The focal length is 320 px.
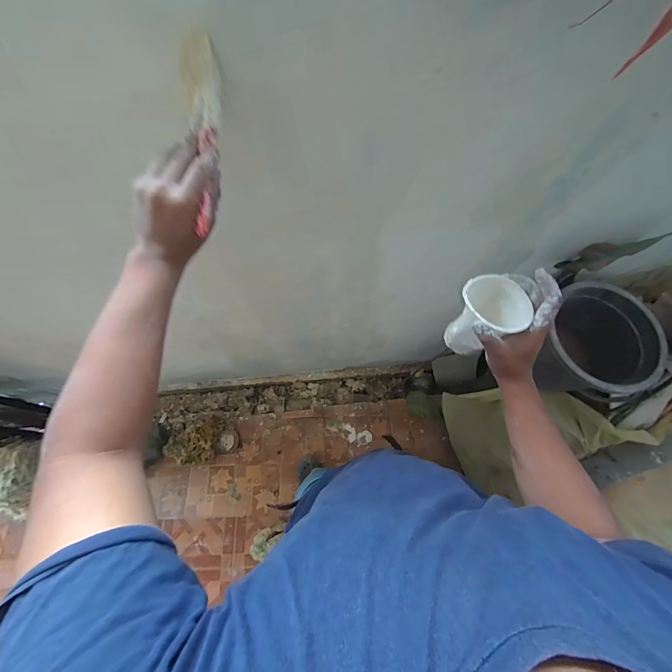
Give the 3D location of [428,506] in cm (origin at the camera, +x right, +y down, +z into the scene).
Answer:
(8.4, 15.5, 29.1)

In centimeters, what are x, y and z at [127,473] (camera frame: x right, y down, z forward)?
(-18.6, 12.3, 28.6)

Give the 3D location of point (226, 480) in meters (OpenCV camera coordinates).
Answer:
(-0.491, 0.646, 1.427)

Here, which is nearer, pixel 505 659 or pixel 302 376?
pixel 505 659

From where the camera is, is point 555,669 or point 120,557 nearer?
point 555,669

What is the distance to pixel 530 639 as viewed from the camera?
156 mm

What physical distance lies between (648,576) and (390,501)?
179mm

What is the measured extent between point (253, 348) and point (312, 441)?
0.548 meters

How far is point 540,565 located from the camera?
0.690 ft

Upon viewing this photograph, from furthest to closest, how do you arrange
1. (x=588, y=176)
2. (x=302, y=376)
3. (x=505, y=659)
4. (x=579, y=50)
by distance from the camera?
(x=302, y=376) → (x=588, y=176) → (x=579, y=50) → (x=505, y=659)

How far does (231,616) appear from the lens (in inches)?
7.24

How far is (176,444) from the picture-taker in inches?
54.10

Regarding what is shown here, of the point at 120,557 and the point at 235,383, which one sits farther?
the point at 235,383

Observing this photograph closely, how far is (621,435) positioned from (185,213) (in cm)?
121.3

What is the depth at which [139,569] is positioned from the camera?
0.690 ft

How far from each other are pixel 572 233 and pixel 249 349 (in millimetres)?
1083

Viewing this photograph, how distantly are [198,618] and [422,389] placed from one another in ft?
5.185

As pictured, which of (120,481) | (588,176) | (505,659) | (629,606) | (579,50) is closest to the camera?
(505,659)

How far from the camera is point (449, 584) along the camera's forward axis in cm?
19.2

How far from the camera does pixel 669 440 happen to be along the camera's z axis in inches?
37.59

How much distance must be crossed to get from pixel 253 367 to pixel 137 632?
142.6 cm

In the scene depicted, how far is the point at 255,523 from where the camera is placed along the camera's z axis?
136.0 centimetres

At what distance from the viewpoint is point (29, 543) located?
232 millimetres
